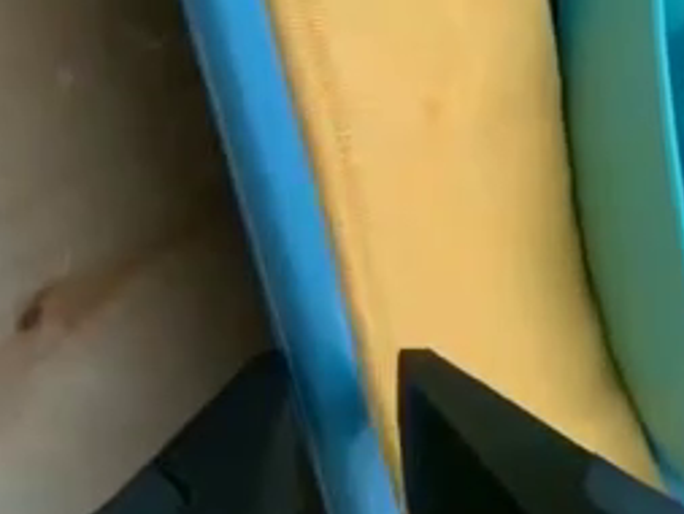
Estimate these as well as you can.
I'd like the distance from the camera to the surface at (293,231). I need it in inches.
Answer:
4.3 inches from the camera.
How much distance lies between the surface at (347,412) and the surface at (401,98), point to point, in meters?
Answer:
Straight line: 0.058 meters.
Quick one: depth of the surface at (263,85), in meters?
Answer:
Its depth is about 0.106 meters.
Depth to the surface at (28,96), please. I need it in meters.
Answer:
About 0.106 meters from the camera.
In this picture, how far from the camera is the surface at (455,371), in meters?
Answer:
Its depth is about 0.100 meters.
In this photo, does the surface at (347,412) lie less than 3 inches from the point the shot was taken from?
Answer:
No.
